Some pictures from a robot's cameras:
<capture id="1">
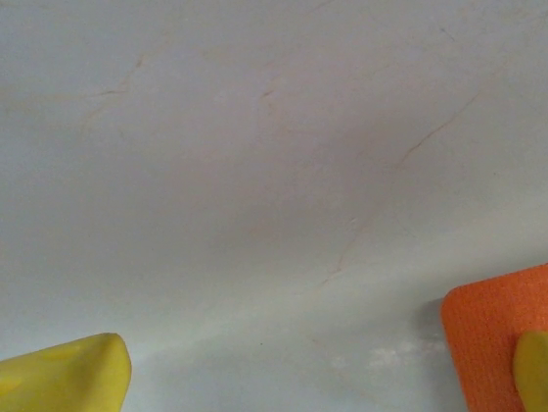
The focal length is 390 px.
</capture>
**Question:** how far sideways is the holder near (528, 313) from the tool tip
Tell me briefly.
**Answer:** It's 60 mm to the right.

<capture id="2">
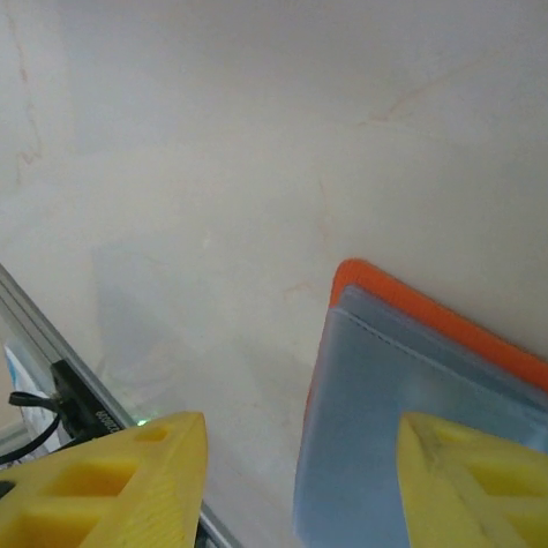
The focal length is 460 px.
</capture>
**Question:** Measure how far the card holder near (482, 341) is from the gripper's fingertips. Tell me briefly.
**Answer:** Close to 44 mm.

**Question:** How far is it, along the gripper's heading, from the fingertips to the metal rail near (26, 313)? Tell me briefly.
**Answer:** Around 281 mm to go.

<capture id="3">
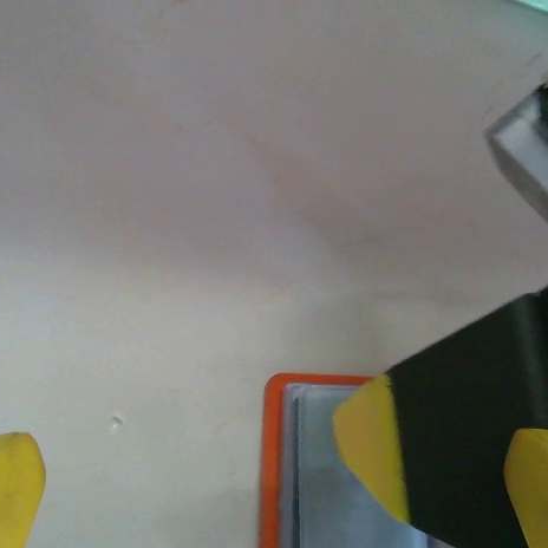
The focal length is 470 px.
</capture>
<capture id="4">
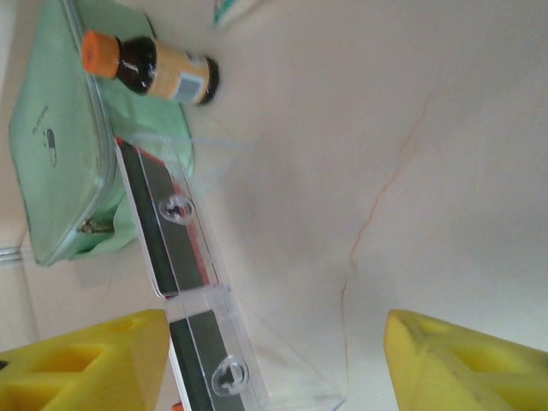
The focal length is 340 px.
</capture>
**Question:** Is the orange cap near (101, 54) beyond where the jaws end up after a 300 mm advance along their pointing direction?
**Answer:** No.

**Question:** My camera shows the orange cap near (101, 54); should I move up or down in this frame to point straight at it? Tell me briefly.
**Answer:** Up.

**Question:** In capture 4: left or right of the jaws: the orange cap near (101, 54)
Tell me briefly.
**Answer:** Left!

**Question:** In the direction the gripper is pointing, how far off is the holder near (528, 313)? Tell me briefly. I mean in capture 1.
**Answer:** Close to 17 mm.

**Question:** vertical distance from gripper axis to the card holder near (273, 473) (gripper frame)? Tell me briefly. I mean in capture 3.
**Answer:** Nudge it 78 mm down.

